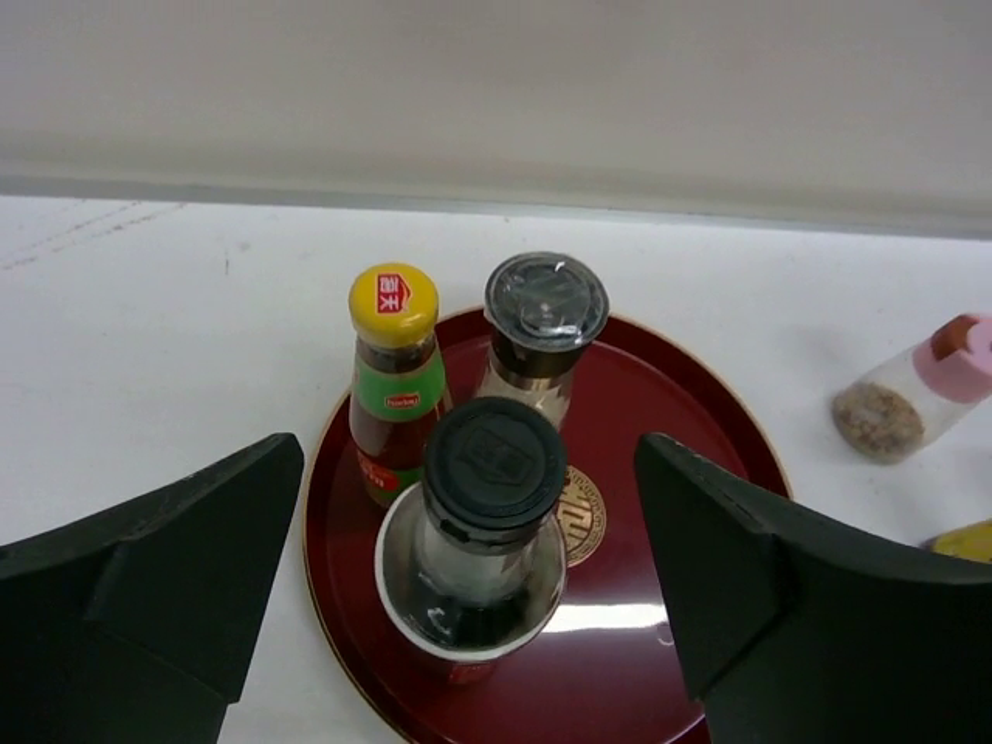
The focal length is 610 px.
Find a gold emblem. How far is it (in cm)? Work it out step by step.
Location: (580, 515)
Edge pixels: (581, 471), (581, 561)
Apparent size = 561 - 471 = 90 px
Real size: about 5.8 cm
Depth = focal length * real size / apparent size = 610 * 5.8 / 90 = 39.3 cm
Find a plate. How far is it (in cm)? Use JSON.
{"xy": [597, 681], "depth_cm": 33.7}
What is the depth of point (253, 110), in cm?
46.5
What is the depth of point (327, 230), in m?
0.49
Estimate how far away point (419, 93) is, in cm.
44.9
